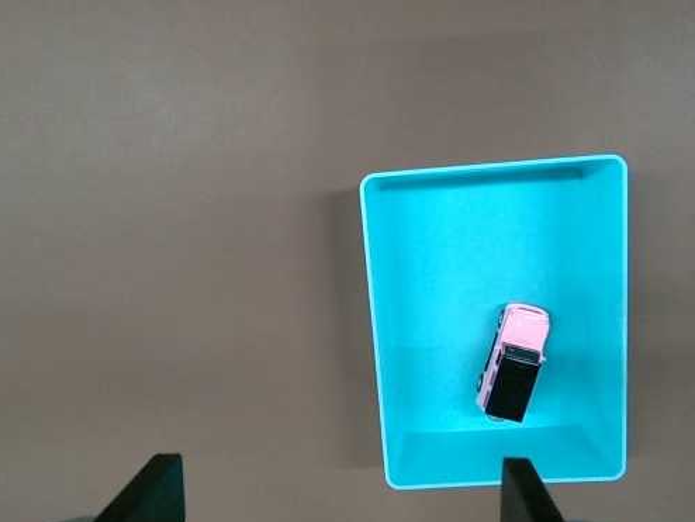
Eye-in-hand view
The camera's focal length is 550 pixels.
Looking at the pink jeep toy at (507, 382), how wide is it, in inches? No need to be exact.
2

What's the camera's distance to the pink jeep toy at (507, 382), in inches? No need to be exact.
22

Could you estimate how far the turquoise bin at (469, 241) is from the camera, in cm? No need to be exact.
60

